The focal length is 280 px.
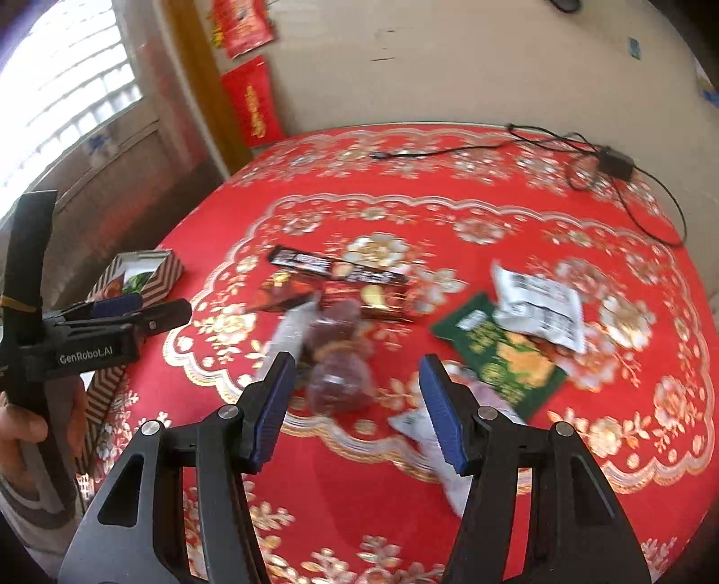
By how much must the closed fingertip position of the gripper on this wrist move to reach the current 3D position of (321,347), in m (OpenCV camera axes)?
(-0.023, -0.002, 0.045)

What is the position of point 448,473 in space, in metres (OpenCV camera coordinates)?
(0.050, 0.096, 0.119)

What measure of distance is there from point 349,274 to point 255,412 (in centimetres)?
17.2

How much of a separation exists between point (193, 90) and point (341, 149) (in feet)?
1.619

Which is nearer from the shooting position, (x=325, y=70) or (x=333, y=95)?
(x=325, y=70)

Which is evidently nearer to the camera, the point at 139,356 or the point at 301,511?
the point at 139,356

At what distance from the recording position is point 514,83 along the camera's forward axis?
0.352m

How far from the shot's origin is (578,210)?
0.240 m

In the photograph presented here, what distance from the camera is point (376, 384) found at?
181mm

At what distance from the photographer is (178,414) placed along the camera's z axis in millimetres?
190

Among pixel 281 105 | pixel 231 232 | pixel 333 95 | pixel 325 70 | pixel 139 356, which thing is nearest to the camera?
pixel 139 356

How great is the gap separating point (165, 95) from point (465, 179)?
0.749 m

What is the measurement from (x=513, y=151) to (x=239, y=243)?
0.440 m

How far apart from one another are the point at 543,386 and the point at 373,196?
0.280 metres

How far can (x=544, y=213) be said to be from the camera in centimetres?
24.9

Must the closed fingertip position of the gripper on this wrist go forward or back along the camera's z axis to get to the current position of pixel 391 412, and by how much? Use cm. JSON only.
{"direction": "forward", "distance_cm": 3.6}

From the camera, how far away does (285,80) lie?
0.517 m

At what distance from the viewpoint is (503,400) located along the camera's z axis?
0.134 m

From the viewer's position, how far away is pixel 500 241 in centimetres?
23.8

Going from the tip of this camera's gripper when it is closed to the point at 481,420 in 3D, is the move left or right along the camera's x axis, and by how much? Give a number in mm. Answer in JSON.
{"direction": "right", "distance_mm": 37}

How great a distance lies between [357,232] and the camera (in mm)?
290

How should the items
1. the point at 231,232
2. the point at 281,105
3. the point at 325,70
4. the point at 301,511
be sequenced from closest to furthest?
the point at 301,511 < the point at 231,232 < the point at 325,70 < the point at 281,105

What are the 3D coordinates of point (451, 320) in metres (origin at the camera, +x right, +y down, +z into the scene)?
(0.068, 0.019, 0.187)

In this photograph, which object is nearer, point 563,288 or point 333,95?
point 563,288

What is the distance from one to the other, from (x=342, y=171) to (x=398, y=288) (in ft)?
0.870

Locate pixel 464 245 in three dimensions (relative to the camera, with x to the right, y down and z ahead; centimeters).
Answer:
(10.2, -4.5, 24.4)

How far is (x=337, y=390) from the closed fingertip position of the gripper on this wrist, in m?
0.030
